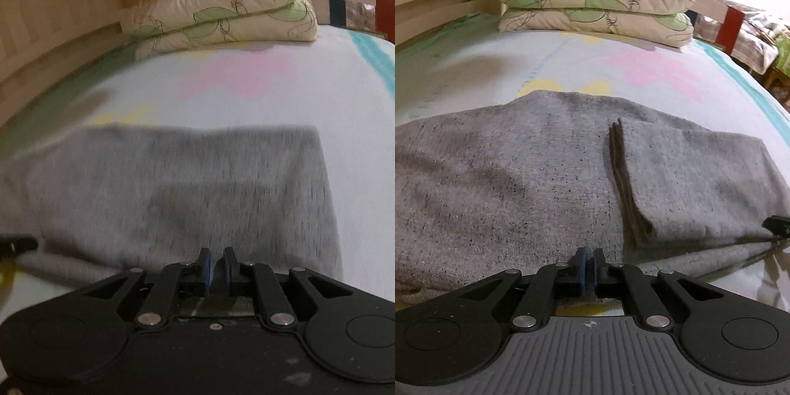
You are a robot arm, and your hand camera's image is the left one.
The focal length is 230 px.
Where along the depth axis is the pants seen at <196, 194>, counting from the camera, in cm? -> 19.3
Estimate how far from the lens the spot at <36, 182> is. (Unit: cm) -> 26.6
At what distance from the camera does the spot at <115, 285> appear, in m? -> 0.080
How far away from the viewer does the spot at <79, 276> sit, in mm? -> 152
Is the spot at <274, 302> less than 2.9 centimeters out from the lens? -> No
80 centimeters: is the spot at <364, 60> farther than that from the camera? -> No
